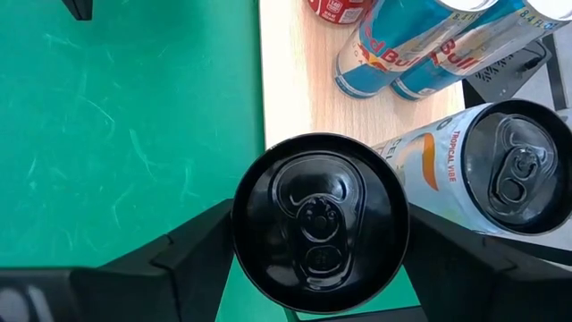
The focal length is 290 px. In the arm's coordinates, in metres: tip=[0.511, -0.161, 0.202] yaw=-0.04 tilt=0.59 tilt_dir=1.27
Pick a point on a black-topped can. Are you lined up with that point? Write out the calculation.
Black-topped can: pixel (319, 219)
Spot straight below the gripper: (317, 211)
Error right in the image ≈ -0.004 m
Error up in the image ≈ -0.003 m
Image right, in the arm's axes = (cos(yaw), sin(yaw)) = (cos(-0.04), sin(-0.04)) = (0.999, -0.040)
Image up, in the arm's axes = (-sin(yaw), cos(yaw)) = (0.040, 0.999)
Move = error right × image right + error up × image up = -0.004 × (0.999, -0.040) + (-0.003) × (0.040, 0.999) = (-0.004, -0.003) m
New position = tip + move = (0.511, -0.161) + (-0.004, -0.003) = (0.507, -0.164) m
Length of the move = √((-0.004)² + (-0.003)²) = 0.005 m
Lined up (within 0.02 m)? 0.005 < 0.02, so yes
